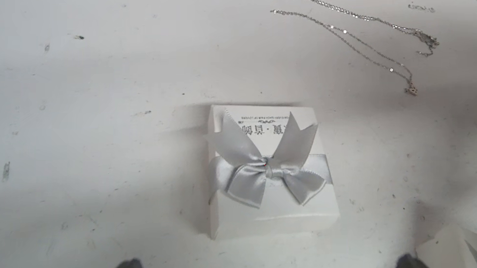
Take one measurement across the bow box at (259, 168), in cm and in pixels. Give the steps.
Actual size ≈ 7.6 cm
Edge pixels: (208, 173), (327, 163)
Size in pixels = √((327 − 208)² + (173 − 163)²) = 119 px
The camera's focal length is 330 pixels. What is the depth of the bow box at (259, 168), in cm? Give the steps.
Distance = focal length × actual size / size in pixels = 330 × 7.6 / 119 = 21.1 cm
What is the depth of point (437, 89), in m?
0.33
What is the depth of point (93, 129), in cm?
22.8
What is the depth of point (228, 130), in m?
0.21
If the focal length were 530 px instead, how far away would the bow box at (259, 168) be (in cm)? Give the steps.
Distance = focal length × actual size / size in pixels = 530 × 7.6 / 119 = 33.8 cm
